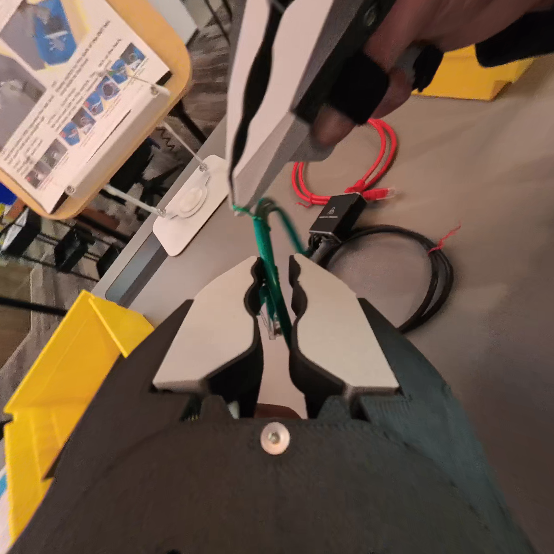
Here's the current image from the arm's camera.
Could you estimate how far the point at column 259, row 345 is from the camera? 76 mm
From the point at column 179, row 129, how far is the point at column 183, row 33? 2204 mm
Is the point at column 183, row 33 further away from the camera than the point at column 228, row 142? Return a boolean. True
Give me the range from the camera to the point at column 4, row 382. 2365 mm
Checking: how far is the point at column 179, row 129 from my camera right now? 2639 mm
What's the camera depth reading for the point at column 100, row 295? 558 mm
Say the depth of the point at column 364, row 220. 292 mm
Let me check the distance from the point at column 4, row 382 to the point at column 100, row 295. 3138 mm
